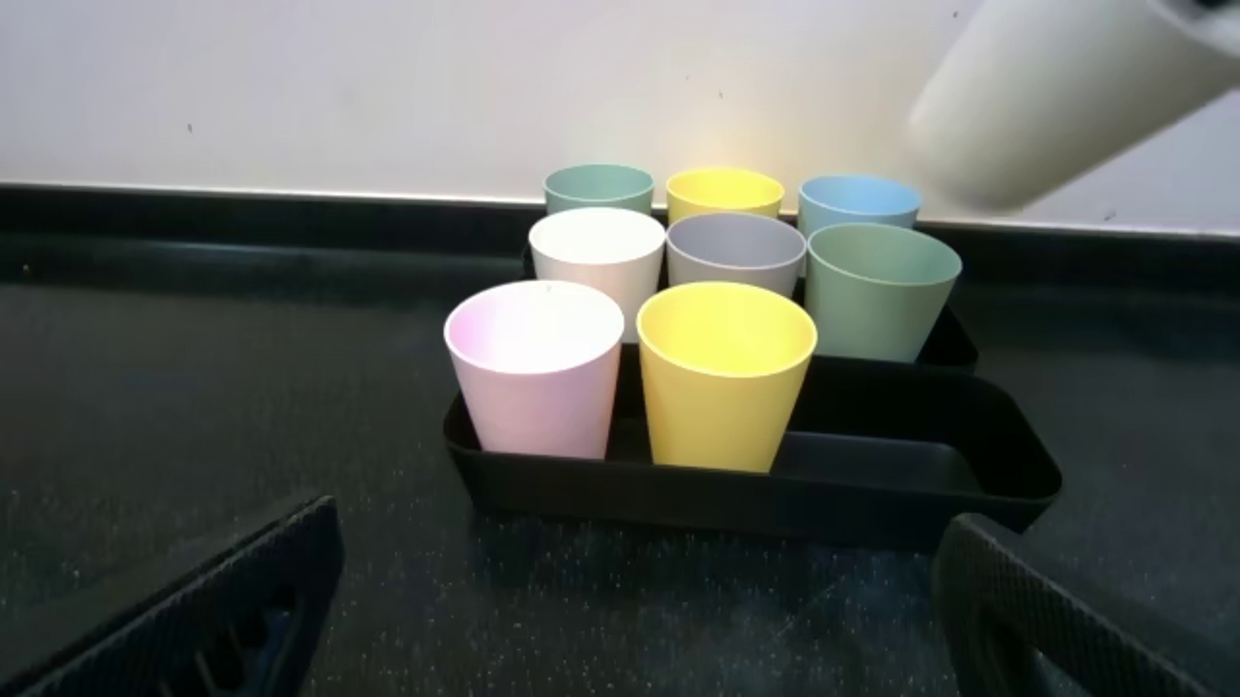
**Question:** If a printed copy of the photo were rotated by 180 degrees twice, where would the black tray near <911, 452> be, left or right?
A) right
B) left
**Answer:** A) right

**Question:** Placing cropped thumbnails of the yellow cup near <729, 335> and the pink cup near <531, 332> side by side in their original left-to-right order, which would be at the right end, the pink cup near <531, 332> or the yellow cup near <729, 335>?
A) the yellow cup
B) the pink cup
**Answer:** A) the yellow cup

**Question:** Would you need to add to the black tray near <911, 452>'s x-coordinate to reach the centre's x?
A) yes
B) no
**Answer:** B) no

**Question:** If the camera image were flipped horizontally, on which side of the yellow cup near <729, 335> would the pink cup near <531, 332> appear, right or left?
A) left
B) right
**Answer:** B) right

